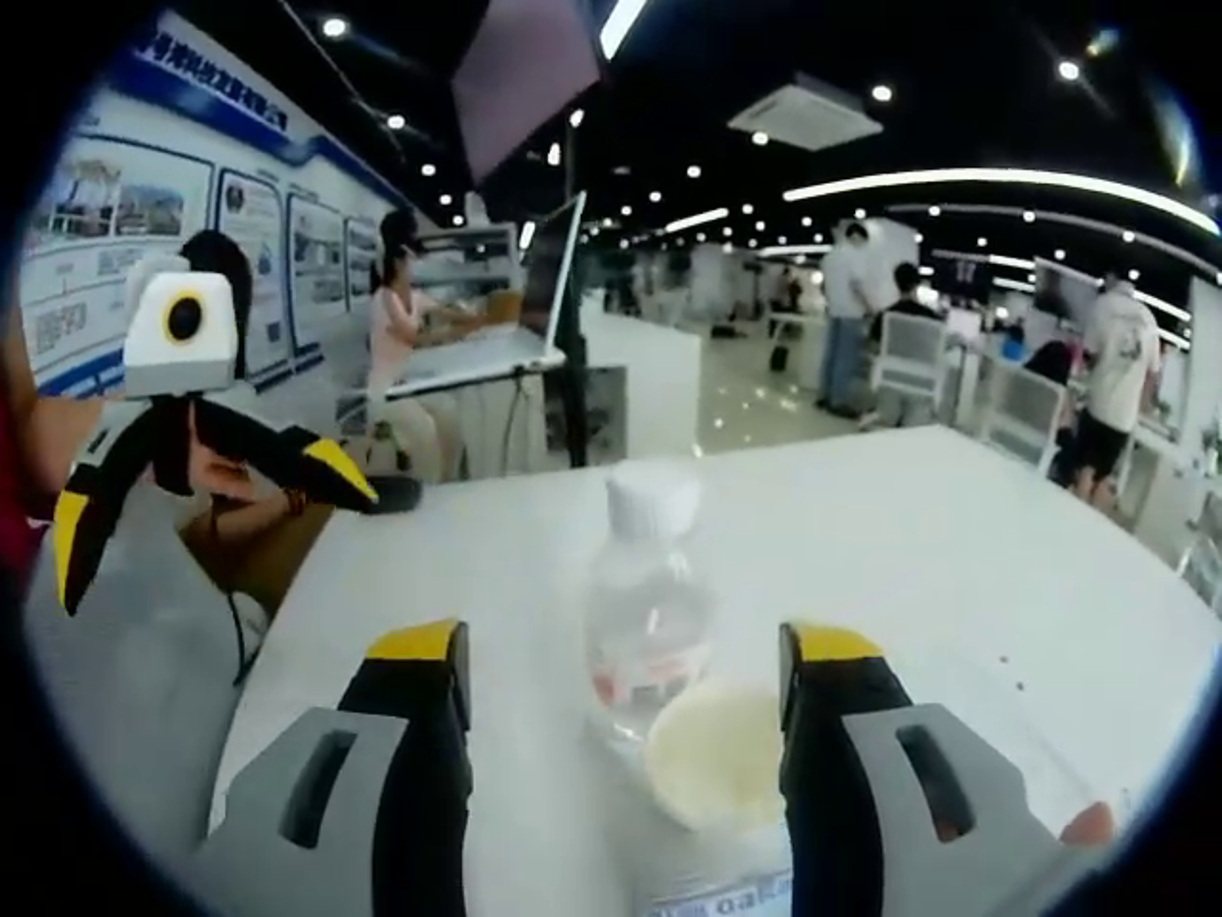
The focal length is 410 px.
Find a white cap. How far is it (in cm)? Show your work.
Pixel: (652, 495)
Endpoints: (610, 500), (697, 500)
Span in the image = 697 - 610 = 87 px
Real span ≈ 3.1 cm
Depth = focal length × real span / span in the image = 410 × 3.1 / 87 = 14.6 cm
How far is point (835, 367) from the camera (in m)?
2.95
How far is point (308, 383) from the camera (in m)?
2.11
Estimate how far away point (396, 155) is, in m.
2.86
